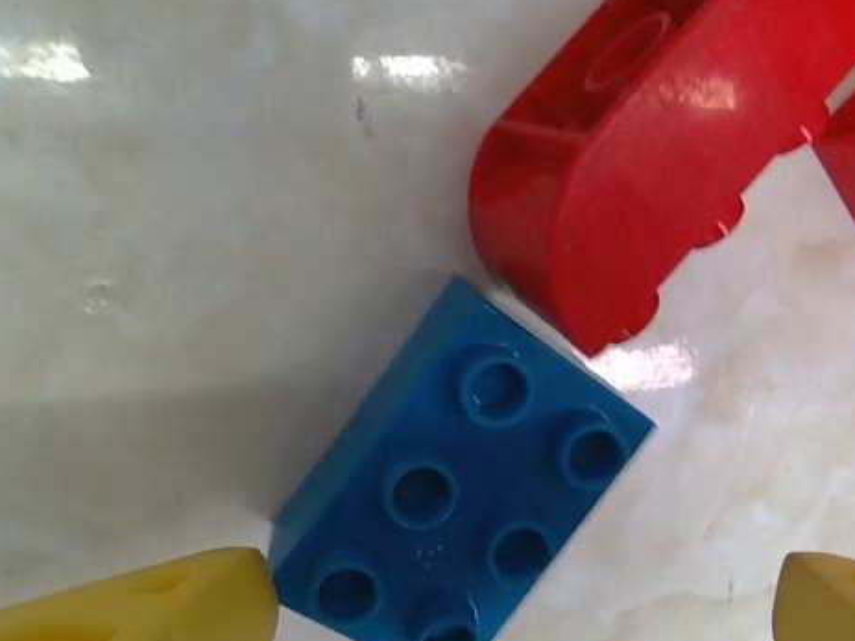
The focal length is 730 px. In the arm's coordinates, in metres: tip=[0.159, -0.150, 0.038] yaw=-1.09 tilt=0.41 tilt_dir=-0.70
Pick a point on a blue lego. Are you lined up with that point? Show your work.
Blue lego: at (462, 508)
Where the gripper would land: (498, 550)
Offset right in the picture ≈ -0.004 m
Offset up in the picture ≈ 0.007 m
Picture right, in the arm's axes = (cos(yaw), sin(yaw)) = (cos(-1.09), sin(-1.09)) = (0.462, -0.887)
Picture up, in the arm's axes = (-sin(yaw), cos(yaw)) = (0.887, 0.462)
Move = offset right × picture right + offset up × picture up = -0.004 × (0.462, -0.887) + 0.007 × (0.887, 0.462) = (0.004, 0.007) m
New position = tip + move = (0.159, -0.150) + (0.004, 0.007) = (0.163, -0.143) m
Length of the move = √(0.004² + 0.007²) = 0.008 m
Lined up (within 0.02 m)? 0.008 < 0.02, so yes
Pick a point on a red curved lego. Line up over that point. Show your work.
Red curved lego: at (674, 111)
Where the gripper would land: (498, 550)
Offset right in the picture ≈ 0.016 m
Offset up in the picture ≈ 0.059 m
Picture right, in the arm's axes = (cos(yaw), sin(yaw)) = (cos(-1.09), sin(-1.09)) = (0.462, -0.887)
Picture up, in the arm's axes = (-sin(yaw), cos(yaw)) = (0.887, 0.462)
Move = offset right × picture right + offset up × picture up = 0.016 × (0.462, -0.887) + 0.059 × (0.887, 0.462) = (0.060, 0.013) m
New position = tip + move = (0.159, -0.150) + (0.060, 0.013) = (0.219, -0.137) m
Length of the move = √(0.060² + 0.013²) = 0.061 m
Lined up to begin with (within 0.02 m)? 0.061 ≥ 0.02, so no
